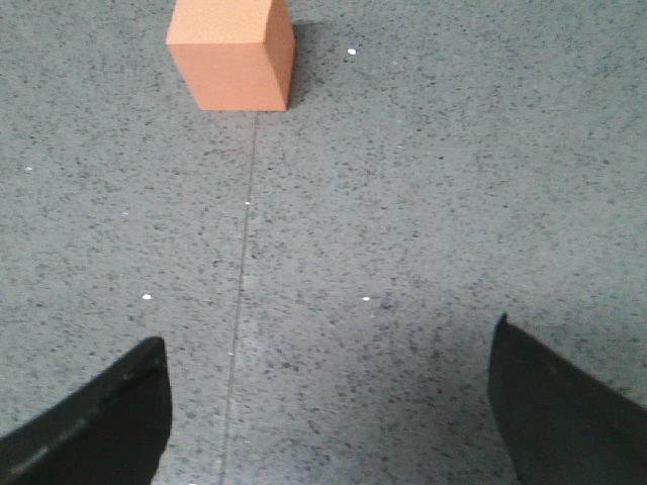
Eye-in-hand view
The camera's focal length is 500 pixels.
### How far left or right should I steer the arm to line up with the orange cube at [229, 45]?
Roughly 5.6 centimetres to the left.

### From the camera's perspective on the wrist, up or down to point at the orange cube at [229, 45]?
In the picture, up.

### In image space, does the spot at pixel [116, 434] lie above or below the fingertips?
The spot at pixel [116, 434] appears below the fingertips in the image.

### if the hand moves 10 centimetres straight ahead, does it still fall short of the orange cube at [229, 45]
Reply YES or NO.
YES

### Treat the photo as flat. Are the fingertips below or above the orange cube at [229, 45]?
The fingertips appear below the orange cube at [229, 45] in the photo.

